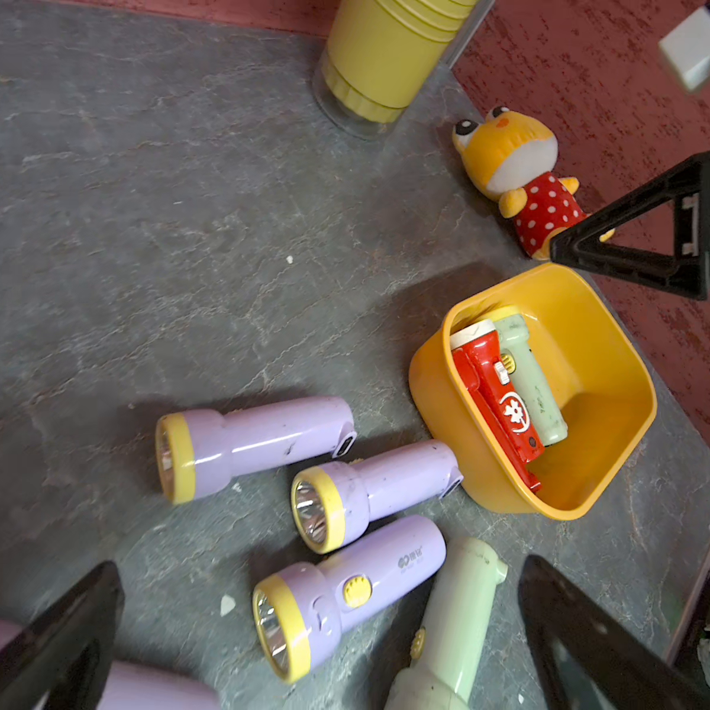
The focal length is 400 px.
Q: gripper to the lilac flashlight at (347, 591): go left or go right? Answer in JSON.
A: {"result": "right"}
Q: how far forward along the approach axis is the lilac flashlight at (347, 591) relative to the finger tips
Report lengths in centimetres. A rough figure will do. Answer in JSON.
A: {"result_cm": 7}
